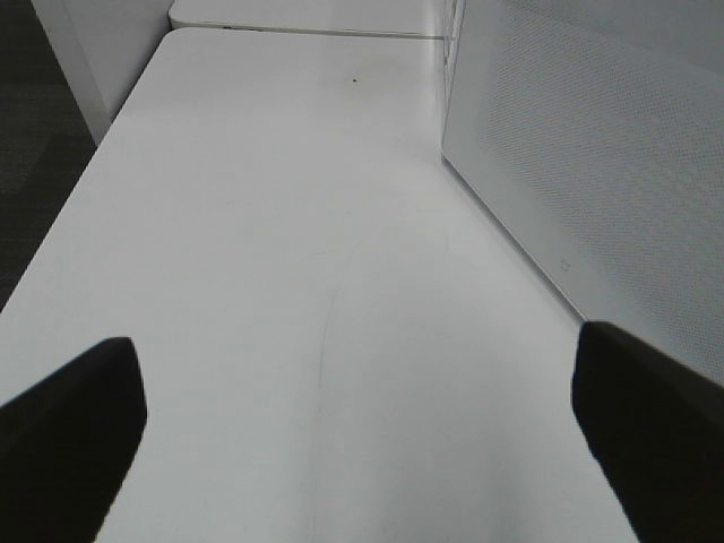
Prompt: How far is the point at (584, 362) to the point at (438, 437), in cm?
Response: Approx. 26.9cm.

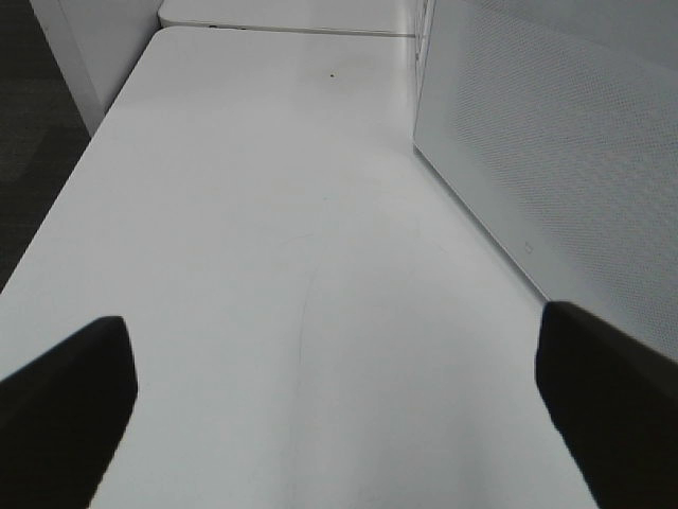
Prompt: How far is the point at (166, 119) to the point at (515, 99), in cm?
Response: Approx. 37.7cm.

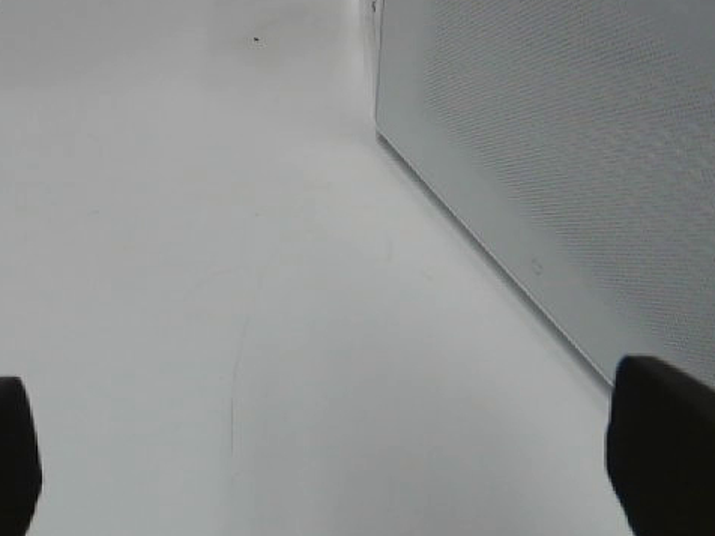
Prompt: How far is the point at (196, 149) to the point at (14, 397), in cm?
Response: Approx. 44.9cm.

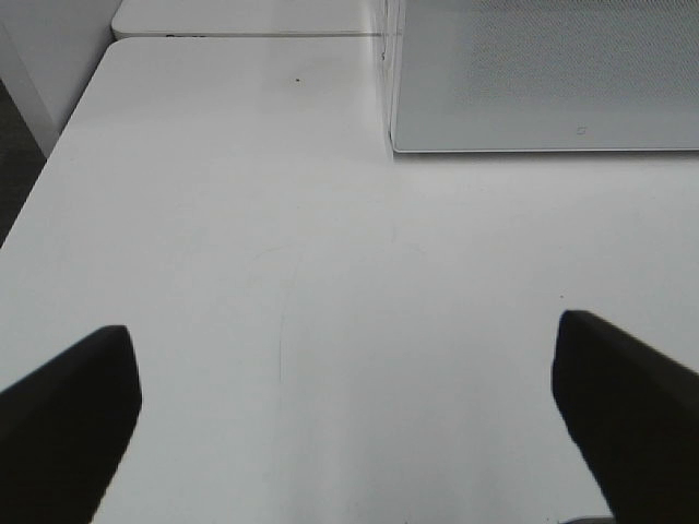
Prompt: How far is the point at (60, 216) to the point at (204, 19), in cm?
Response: Approx. 36.8cm.

